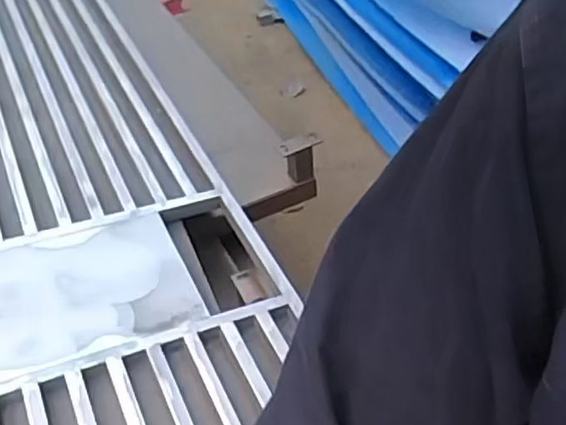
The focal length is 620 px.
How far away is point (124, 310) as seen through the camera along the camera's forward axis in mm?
875

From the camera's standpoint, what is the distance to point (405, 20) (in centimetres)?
207.5

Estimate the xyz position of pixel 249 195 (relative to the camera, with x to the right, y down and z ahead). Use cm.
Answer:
(-6.7, -2.9, 122.6)

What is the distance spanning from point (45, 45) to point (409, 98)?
3.982ft

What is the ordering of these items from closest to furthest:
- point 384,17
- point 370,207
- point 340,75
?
point 370,207, point 384,17, point 340,75

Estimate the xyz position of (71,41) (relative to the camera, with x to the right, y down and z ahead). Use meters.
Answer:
(-0.499, -0.394, 1.506)

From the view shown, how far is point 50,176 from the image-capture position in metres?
1.116

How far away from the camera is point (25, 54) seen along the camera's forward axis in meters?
1.477

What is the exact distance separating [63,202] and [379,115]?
158.4cm

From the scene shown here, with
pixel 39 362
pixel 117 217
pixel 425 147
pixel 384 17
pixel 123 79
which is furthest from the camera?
pixel 384 17

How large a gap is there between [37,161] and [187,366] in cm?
55.2

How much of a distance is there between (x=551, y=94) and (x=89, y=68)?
4.406ft

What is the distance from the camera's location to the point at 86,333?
84.2 centimetres

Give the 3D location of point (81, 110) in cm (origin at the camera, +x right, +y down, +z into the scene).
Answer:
(-41.7, -20.5, 130.3)

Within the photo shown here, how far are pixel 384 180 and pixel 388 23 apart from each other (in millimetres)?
1905

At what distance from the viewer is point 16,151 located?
118.1cm

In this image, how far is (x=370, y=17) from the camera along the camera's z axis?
7.160 feet

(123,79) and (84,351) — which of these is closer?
(84,351)

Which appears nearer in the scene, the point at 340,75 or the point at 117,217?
the point at 117,217

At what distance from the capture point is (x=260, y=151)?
4.037 feet

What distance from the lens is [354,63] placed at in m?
2.478

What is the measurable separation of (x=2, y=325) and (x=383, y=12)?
167.1cm

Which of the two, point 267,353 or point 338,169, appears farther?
point 338,169
